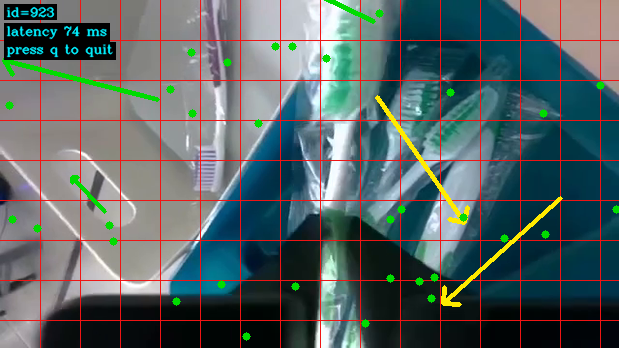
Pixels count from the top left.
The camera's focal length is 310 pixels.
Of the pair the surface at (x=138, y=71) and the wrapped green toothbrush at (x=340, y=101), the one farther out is the surface at (x=138, y=71).
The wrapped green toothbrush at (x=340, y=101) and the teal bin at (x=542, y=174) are 10 cm apart.
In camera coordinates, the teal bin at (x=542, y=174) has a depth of 13 cm.
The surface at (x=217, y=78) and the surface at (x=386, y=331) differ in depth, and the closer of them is the surface at (x=386, y=331).
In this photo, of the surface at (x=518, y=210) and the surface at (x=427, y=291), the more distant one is the surface at (x=518, y=210).
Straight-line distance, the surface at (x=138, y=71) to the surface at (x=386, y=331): 22 cm.
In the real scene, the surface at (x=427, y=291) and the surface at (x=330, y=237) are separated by 4 cm, point to point.
